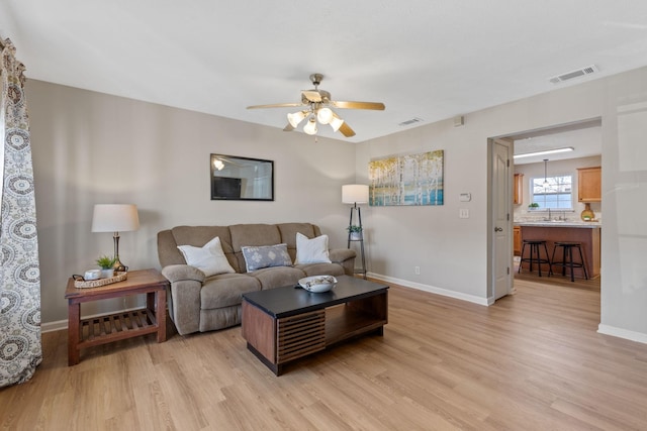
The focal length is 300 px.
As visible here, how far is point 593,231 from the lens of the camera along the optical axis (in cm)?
514

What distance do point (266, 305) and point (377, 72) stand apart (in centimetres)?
227

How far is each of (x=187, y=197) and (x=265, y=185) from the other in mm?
1103

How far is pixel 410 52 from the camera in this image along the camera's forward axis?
97.0 inches

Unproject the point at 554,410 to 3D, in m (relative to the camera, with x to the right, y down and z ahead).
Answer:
(1.38, 1.16, 1.80)

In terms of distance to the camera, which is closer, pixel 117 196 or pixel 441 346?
pixel 441 346

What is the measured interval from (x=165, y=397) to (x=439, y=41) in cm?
315

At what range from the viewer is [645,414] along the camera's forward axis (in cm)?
176

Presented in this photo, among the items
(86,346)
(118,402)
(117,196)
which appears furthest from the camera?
(117,196)

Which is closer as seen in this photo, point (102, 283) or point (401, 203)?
point (102, 283)

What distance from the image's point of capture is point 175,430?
5.34 feet

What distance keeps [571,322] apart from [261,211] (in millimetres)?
3944

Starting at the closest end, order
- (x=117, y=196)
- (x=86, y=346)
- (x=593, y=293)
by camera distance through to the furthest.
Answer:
(x=86, y=346) < (x=117, y=196) < (x=593, y=293)

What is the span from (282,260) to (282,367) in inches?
67.1

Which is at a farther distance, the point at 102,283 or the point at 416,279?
the point at 416,279

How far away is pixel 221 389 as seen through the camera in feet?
6.63

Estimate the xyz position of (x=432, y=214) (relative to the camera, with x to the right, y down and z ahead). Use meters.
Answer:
(1.60, -0.01, 4.43)

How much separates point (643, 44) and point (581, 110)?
75 cm

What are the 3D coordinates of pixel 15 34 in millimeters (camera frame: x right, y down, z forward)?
(-2256, -1326, 2207)

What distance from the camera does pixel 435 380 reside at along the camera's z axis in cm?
212

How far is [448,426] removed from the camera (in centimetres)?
166

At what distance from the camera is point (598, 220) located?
665 cm

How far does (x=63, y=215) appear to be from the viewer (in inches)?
121
